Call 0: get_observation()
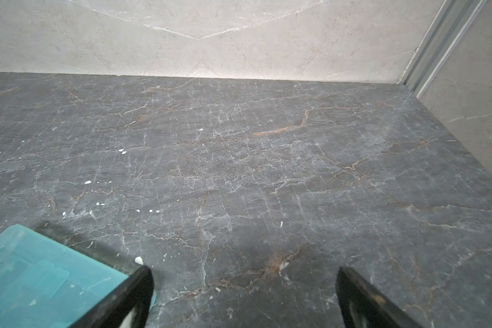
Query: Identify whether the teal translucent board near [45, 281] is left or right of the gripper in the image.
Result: It's left for the teal translucent board near [45, 281].
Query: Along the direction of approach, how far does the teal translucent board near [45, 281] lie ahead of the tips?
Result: That'd be 3.6 centimeters.
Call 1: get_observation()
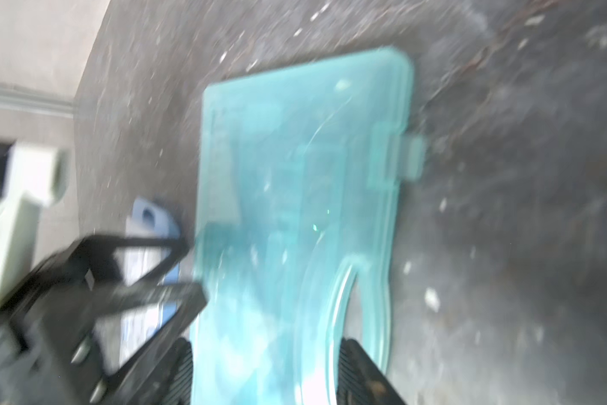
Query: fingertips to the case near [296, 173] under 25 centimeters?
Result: Yep
